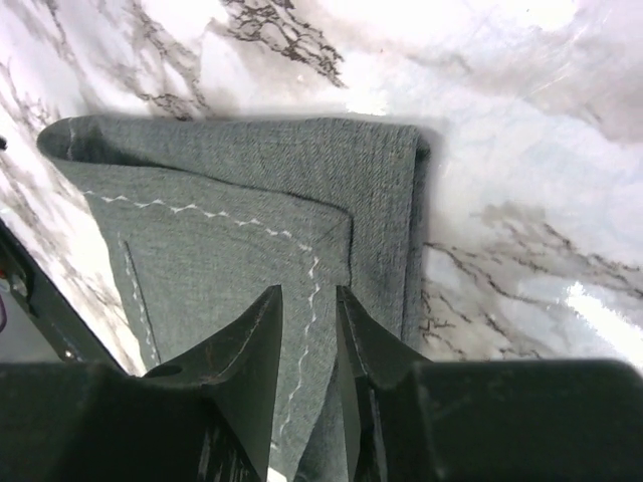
Does the spot at pixel (290, 418) or the spot at pixel (367, 315) sit farther from the camera? -> The spot at pixel (290, 418)
Say whether the spot at pixel (420, 22) is located less than 30cm from the camera that shot this. Answer yes or no. -> Yes
Which one is closer to the lens, the spot at pixel (230, 382) or the spot at pixel (556, 284), in this image? -> The spot at pixel (230, 382)
